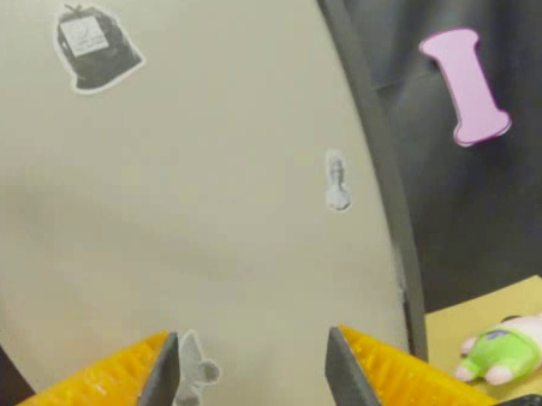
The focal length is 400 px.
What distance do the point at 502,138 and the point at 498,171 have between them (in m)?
0.092

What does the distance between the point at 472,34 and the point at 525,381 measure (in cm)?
85.7

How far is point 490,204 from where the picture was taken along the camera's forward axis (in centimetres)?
86.7

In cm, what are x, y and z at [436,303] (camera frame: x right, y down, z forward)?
(44.4, 30.5, 93.6)

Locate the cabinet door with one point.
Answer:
[93, 139]

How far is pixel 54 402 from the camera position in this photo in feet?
0.278

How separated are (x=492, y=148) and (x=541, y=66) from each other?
29.3cm

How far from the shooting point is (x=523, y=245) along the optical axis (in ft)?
2.893

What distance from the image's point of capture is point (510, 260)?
89.6 centimetres

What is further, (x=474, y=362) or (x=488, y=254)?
(x=488, y=254)

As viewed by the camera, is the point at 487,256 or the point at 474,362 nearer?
the point at 474,362

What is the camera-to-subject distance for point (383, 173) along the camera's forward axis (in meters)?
0.355

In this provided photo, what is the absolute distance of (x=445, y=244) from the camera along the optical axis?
89.9cm

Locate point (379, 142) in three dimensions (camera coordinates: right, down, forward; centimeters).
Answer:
(10.3, -6.4, 35.0)

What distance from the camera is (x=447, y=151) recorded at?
0.849 meters

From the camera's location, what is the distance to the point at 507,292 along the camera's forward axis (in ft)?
2.601

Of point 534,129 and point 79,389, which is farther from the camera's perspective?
point 534,129

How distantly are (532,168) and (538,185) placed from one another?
0.181 feet
